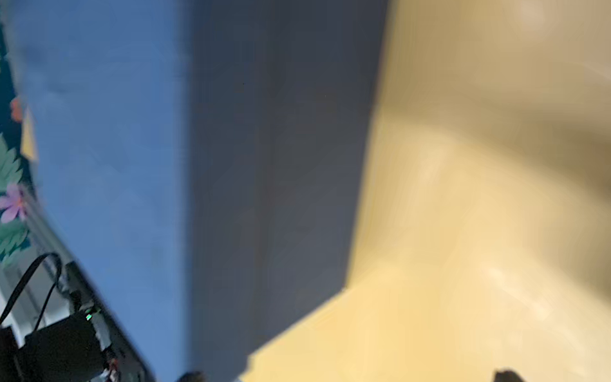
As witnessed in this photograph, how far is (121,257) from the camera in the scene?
0.156 m

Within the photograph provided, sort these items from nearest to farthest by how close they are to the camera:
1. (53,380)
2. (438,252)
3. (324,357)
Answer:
(438,252), (324,357), (53,380)

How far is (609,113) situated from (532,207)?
0.031 metres

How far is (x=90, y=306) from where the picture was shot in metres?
0.478

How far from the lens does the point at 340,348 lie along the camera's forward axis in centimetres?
19.9

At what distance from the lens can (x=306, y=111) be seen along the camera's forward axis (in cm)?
12.6

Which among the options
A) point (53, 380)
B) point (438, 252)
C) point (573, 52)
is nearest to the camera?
point (573, 52)

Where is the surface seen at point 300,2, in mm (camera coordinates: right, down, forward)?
(-1, -46, 108)

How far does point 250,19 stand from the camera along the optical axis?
0.100 meters

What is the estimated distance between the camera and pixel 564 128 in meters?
0.103

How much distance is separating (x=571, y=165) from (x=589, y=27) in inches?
1.27

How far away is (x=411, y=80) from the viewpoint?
13.2 cm

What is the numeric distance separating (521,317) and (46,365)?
0.433 m

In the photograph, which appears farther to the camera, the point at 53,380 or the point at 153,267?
the point at 53,380

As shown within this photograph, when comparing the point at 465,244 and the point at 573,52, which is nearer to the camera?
the point at 573,52

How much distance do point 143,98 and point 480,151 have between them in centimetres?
9.4

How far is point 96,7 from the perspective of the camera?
0.392ft

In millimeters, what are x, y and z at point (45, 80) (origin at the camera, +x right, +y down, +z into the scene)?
(-97, -40, 169)

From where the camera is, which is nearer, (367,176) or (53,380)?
(367,176)

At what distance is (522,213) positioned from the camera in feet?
0.387

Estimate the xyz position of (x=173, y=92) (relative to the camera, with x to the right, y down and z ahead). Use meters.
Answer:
(-0.030, -0.022, 0.101)

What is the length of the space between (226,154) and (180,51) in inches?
1.11

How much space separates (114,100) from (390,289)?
11.2cm
